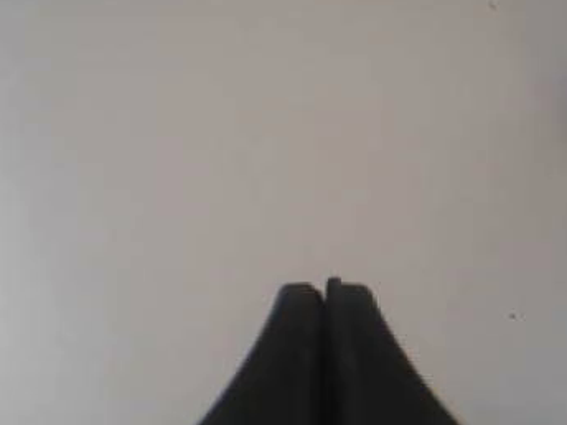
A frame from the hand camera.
1. How far does the camera sit from the spot at pixel (332,195), in metres? Round it.
0.31
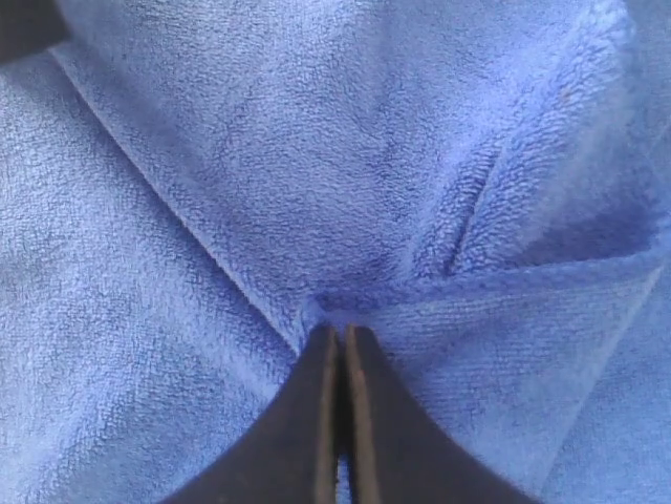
2. How far does the camera sit from the spot at pixel (368,247), in metres? Round it.
0.14
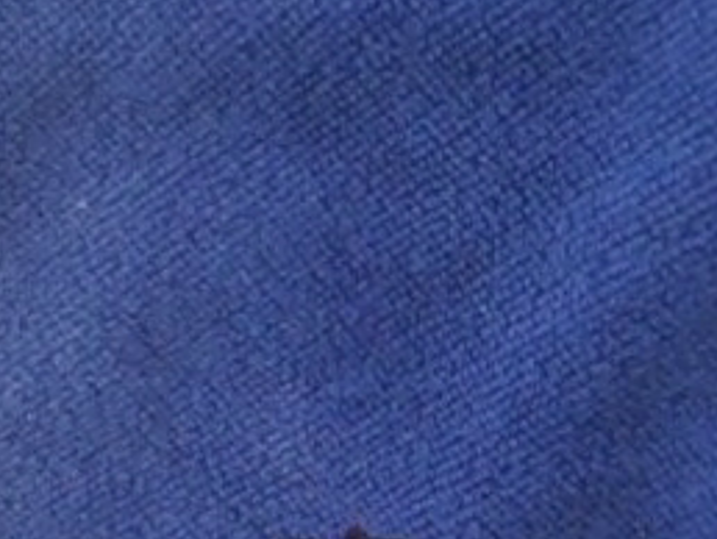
3. How far does the camera sit from the spot at pixel (226,357), in metres? Round it.
0.14
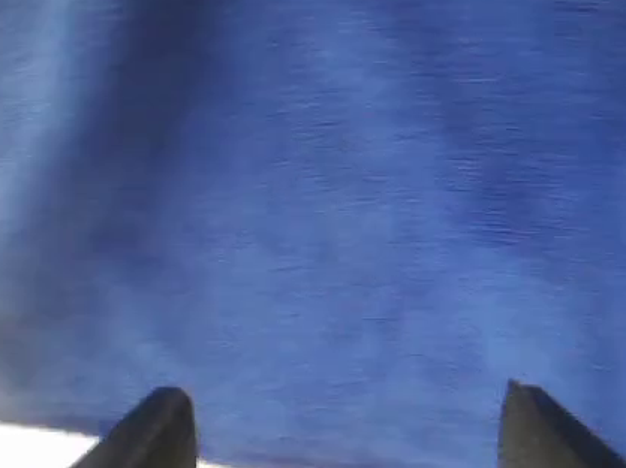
4. How far does the camera sit from the spot at pixel (515,195), in metres? Round it.
0.17
